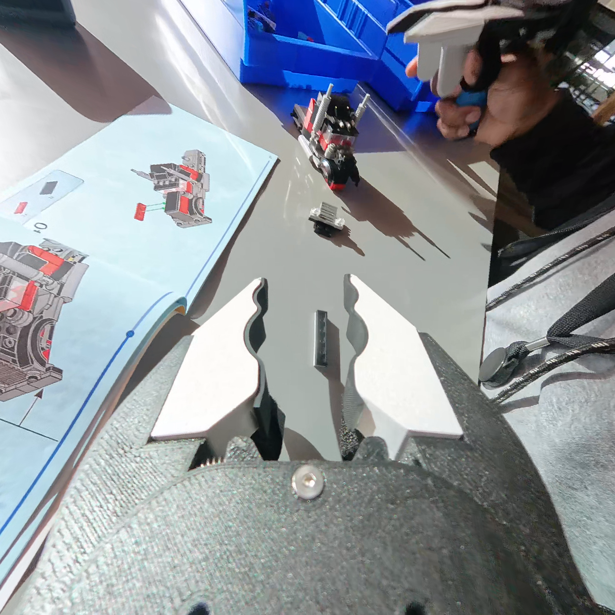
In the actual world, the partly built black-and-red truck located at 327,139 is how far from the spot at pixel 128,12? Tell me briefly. About 29.4cm.
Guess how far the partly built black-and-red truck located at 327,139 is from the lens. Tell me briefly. 24.7cm.
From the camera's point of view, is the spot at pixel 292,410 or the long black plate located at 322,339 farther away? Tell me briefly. That would be the long black plate located at 322,339.
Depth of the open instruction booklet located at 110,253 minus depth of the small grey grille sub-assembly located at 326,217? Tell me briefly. Depth difference is -7.3cm.
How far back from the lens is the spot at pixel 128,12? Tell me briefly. Maybe 29.9cm.
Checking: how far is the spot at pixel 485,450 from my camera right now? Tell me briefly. 5.9cm, roughly.
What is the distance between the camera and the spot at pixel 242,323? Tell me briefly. Maybe 9.7cm.
